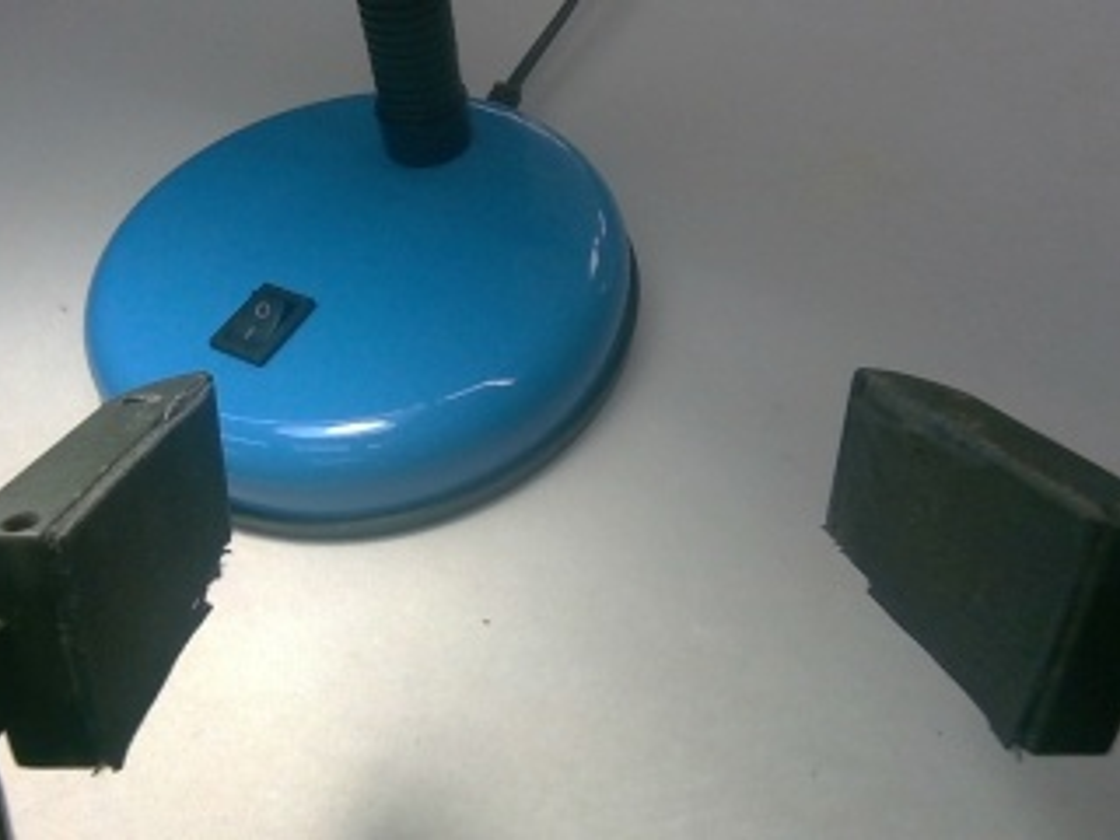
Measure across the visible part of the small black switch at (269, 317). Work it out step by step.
Real span ≈ 1.9 cm
Endpoints: (232, 355), (291, 296)
Span in pixels = √((291 - 232)² + (355 - 296)²) = 83 px
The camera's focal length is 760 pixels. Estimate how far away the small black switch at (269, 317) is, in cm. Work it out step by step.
Distance = focal length × real span / span in pixels = 760 × 1.9 / 83 = 17.4 cm
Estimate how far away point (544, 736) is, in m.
0.138
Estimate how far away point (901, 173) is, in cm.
21.7
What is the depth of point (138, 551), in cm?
7.6
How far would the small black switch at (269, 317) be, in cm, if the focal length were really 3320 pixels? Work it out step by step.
Distance = focal length × real span / span in pixels = 3320 × 1.9 / 83 = 76.0 cm
